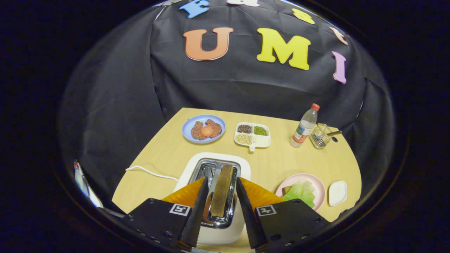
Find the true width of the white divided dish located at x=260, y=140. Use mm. 161 millimeters
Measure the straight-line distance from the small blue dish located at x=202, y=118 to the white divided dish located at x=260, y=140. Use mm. 312 millimeters
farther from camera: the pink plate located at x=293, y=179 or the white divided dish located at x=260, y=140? The white divided dish
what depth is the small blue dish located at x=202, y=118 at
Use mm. 572 millimeters
